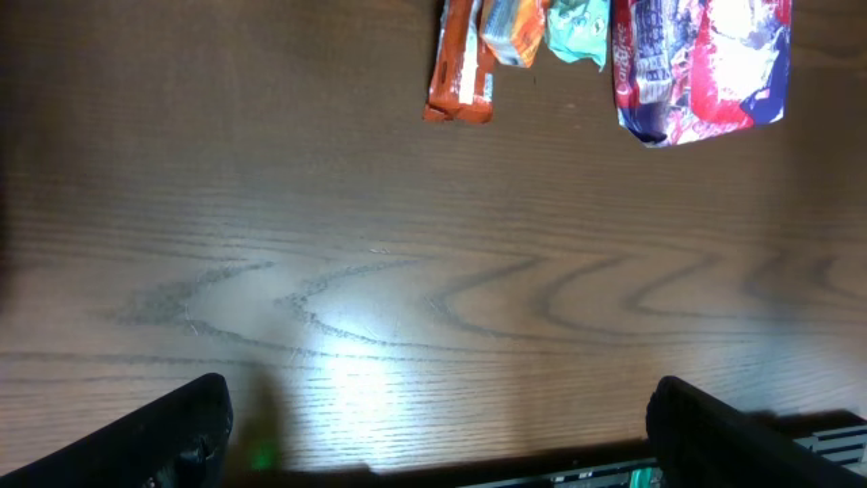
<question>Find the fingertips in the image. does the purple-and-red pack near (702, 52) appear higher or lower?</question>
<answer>higher</answer>
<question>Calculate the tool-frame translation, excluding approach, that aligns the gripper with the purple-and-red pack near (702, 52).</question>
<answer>right by 18.7 cm, up by 5.9 cm</answer>
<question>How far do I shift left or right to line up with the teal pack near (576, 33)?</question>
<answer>right by 9.6 cm</answer>
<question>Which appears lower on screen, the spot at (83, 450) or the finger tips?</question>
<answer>the spot at (83, 450)</answer>
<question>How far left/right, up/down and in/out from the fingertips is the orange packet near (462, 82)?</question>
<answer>right by 1.8 cm, up by 3.9 cm, forward by 25.5 cm</answer>
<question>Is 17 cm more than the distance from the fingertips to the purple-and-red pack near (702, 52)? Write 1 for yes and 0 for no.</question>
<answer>0</answer>
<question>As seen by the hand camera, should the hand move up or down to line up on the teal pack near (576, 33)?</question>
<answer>up</answer>
